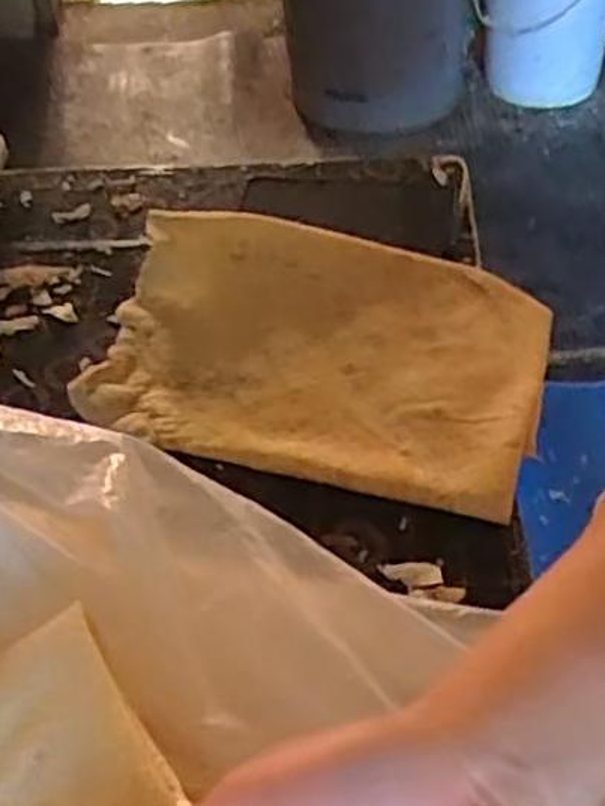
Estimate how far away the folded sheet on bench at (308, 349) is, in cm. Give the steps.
Edge pixels: (117, 311), (540, 405)
Actual size ~ 27.1 cm
Size in pixels = sqrt((540 - 117)**2 + (405 - 311)**2) = 433 px
Focal length ~ 980 px
Distance = focal length * actual size / size in pixels = 980 * 27.1 / 433 = 61.3 cm
